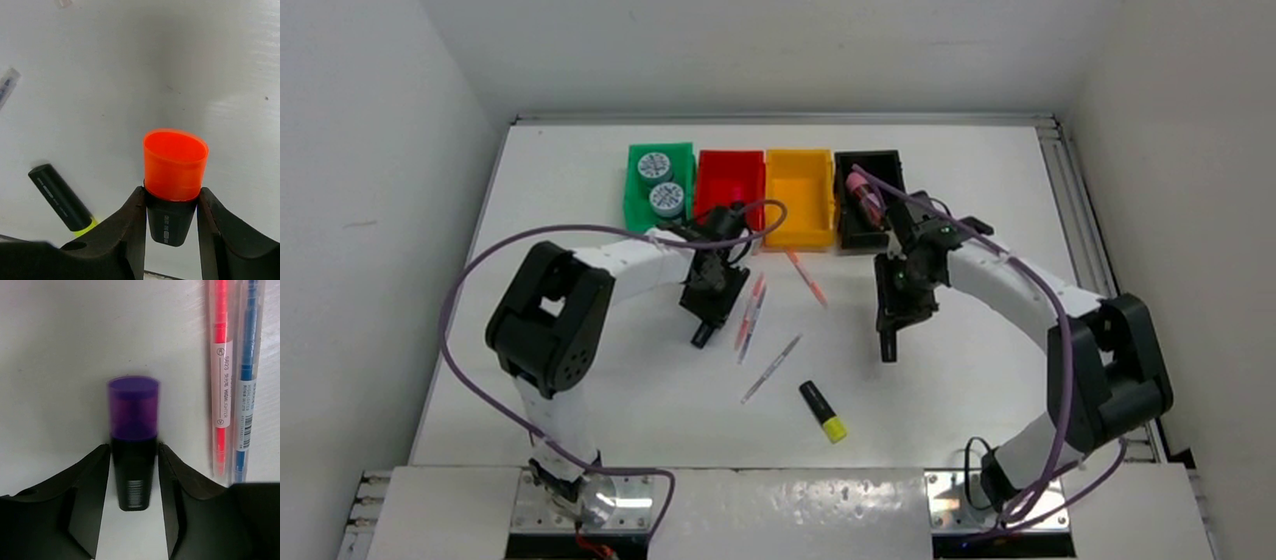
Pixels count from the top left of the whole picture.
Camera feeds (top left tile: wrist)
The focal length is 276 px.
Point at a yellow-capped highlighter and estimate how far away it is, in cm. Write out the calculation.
Location: (61, 197)
Opposite edges: (52, 207), (72, 190)
Apparent span = √((72 - 52)² + (207 - 190)²) = 26 px
Physical span ≈ 2.5 cm
Depth = focal length · physical span / apparent span = 276 · 2.5 / 26 = 26.5 cm
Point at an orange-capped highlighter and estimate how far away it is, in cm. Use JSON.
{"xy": [174, 164], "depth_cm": 11.4}
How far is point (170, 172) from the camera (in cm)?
11.8
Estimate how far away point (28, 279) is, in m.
0.031
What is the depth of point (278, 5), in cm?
14.7
